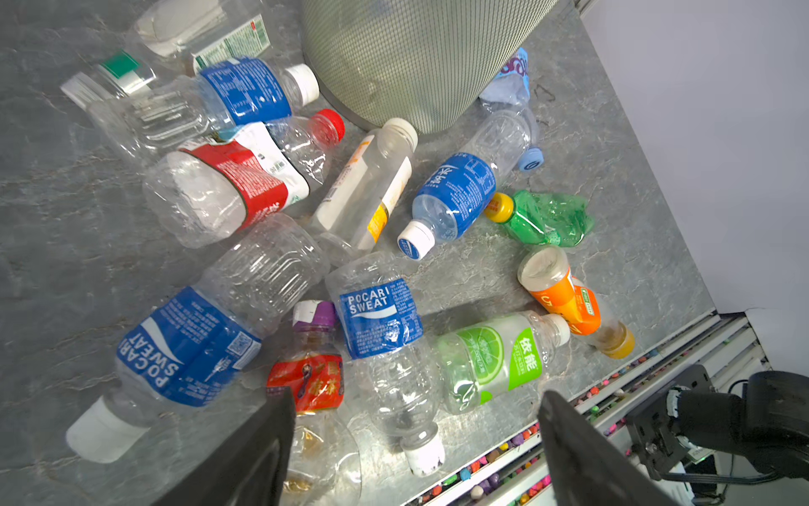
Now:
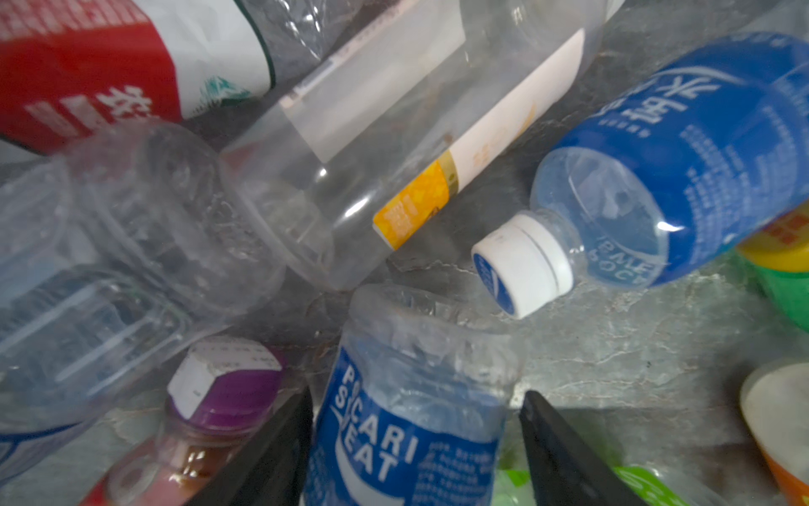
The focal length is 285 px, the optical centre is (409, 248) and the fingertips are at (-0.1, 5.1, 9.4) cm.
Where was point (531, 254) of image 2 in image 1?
[418, 231]
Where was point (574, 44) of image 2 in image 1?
[406, 162]
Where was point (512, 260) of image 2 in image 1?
[413, 235]
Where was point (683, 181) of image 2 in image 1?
[450, 196]
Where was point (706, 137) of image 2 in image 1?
[452, 184]
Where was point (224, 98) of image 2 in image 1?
[295, 201]
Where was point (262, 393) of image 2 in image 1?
[333, 311]
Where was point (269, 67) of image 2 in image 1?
[309, 189]
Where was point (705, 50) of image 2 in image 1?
[449, 159]
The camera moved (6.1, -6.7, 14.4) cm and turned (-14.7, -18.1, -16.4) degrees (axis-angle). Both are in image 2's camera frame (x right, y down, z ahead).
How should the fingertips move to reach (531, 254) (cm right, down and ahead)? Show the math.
Match in image 1: (418, 231)
Lens distortion: small
With the camera's turn undone = (418, 231) rotated by (14.7, 18.1, 16.4) degrees = (531, 169)
Shift in y = 169 - 254 = -85 px
Pixels from centre = 169 - 248 = -79 px
Depth = (focal length × move down - pixels from centre × move ahead) / shift = (285 × (-6.7) - (-79) × 14.4) / (-85) = (-1909.5 - (-1137.6)) / (-85) = -771.9 / (-85) = 9.1 cm
Right of the camera = (x - centre x) × depth / focal length = (531 - 409) × 9.1 / 285 = 3.9 cm
Down from the camera = (y - centre y) × depth / focal length = (254 - 248) × 9.1 / 285 = 0.2 cm
From the fingertips = (right, down, depth) - fingertips = (3.9, 0.2, 9.1) - (-0.1, 5.1, 9.4) = (4.0, -4.9, -0.3) cm
Between the fingers? no
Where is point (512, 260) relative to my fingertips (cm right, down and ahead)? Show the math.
Match in image 1: (413, 235)
Lens distortion: small
With the camera's turn undone = (413, 235) rotated by (14.7, 18.1, 16.4) degrees = (524, 172)
Shift in y = 172 - 260 = -88 px
Pixels from centre = 172 - 248 = -76 px
Depth = (focal length × move down - pixels from centre × move ahead) / shift = (285 × (-6.7) - (-76) × 14.4) / (-88) = (-1909.5 - (-1094.4)) / (-88) = -815.1 / (-88) = 9.3 cm
Right of the camera = (x - centre x) × depth / focal length = (512 - 409) × 9.3 / 285 = 3.4 cm
Down from the camera = (y - centre y) × depth / focal length = (260 - 248) × 9.3 / 285 = 0.4 cm
From the fingertips = (right, down, depth) - fingertips = (3.4, 0.4, 9.3) - (-0.1, 5.1, 9.4) = (3.5, -4.7, -0.1) cm
Between the fingers? no
